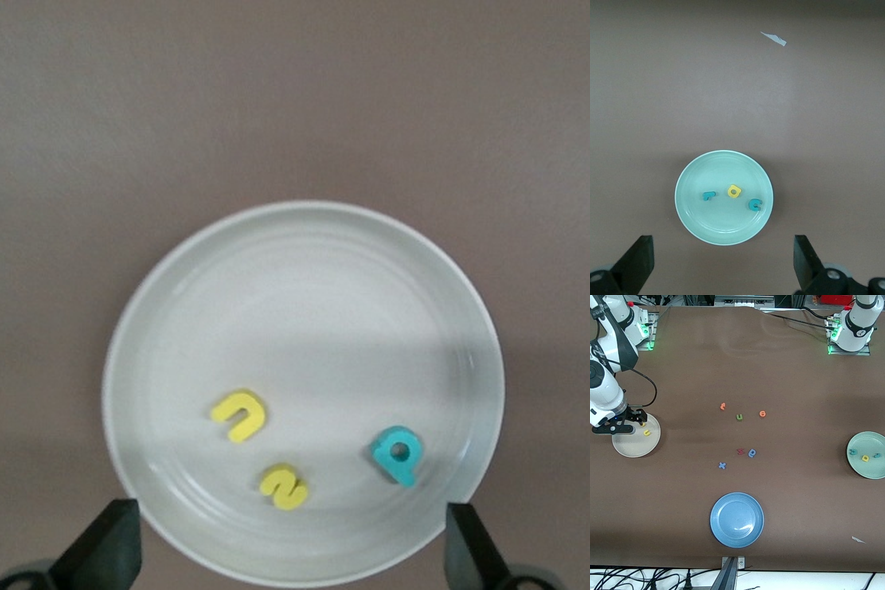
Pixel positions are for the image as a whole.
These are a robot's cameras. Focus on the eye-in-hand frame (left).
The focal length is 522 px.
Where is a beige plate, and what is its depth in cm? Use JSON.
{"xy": [302, 296], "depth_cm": 26.9}
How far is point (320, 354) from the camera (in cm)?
27.5
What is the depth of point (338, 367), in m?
0.277
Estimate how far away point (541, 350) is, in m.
0.295
